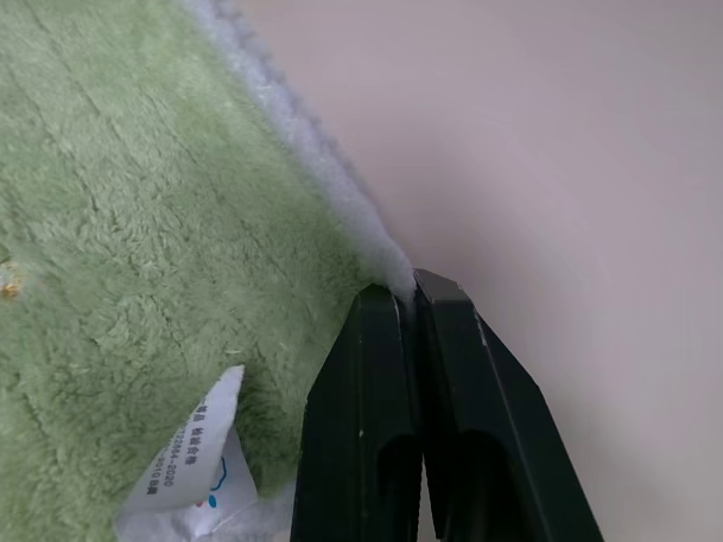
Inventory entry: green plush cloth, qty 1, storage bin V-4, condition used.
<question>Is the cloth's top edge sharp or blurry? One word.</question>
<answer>Blurry</answer>
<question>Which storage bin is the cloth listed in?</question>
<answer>The cloth is listed in storage bin V-4.</answer>
<question>In this picture, how far from the camera is the point at [74, 359]? Round it. Use a full sentence.</question>
<answer>Seen from the camera, the point at [74, 359] lies at a depth of 4 inches.</answer>
<question>How far does the point at [68, 266] lie from the point of view of this shot? Round it. Use a full sentence.</question>
<answer>Measured from the camera, the point at [68, 266] is 4 inches away.</answer>
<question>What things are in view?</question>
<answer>A green plush cloth with a pale edge, a white printed tag, black gripper jaws and a plain pale surface are in view.</answer>
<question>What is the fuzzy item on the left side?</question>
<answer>It is a green, plush cloth with a pale edge.</answer>
<question>Under 10 inches from the camera, the point at [652, 440]?</question>
<answer>yes</answer>
<question>Looking at this photo, is the point at [115, 19] farther from the camera than the small white label at [200, 463]?</question>
<answer>yes</answer>
